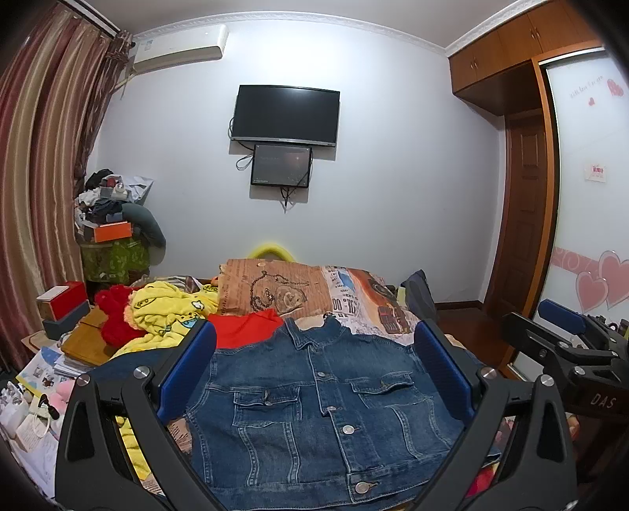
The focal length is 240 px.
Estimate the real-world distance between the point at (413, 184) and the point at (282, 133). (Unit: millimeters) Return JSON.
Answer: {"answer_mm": 1068}
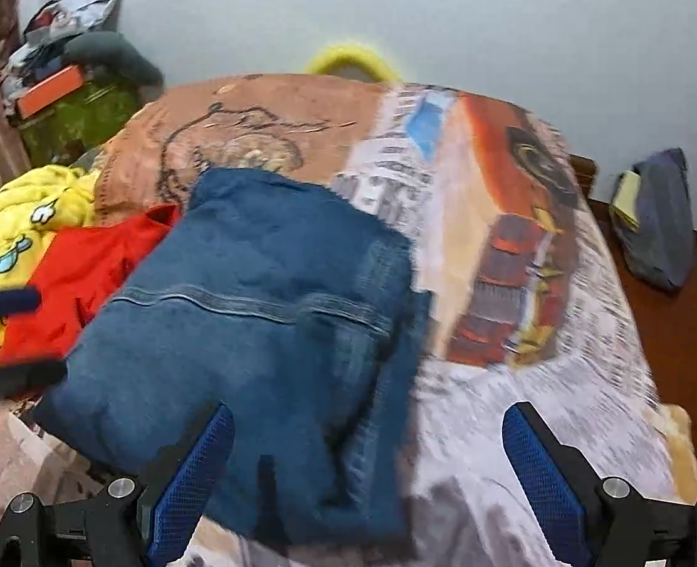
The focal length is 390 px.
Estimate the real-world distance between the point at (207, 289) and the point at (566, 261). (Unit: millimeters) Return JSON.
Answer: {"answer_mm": 376}
